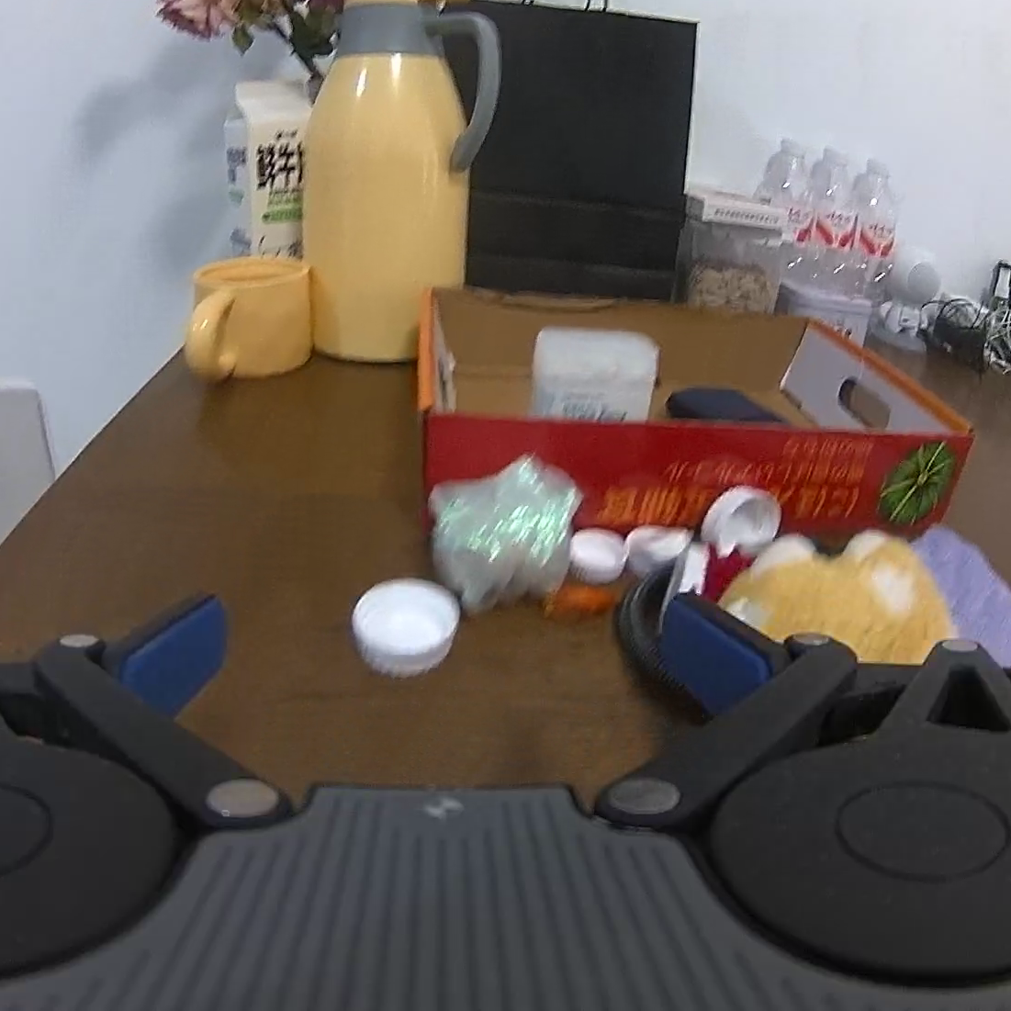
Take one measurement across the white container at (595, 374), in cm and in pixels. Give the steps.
Actual span ≈ 6.9 cm
Opposite edges: (532, 371), (656, 378)
Span in pixels = √((656 - 532)² + (378 - 371)²) = 124 px
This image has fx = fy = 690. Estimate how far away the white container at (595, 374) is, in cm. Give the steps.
Distance from the camera = focal length · actual span / span in pixels = 690 · 6.9 / 124 = 38.4 cm
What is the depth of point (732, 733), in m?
0.071
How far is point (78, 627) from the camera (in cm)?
26.5
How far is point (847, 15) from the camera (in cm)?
62.7
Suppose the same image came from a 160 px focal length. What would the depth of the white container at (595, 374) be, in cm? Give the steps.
Distance from the camera = focal length · actual span / span in pixels = 160 · 6.9 / 124 = 8.9 cm
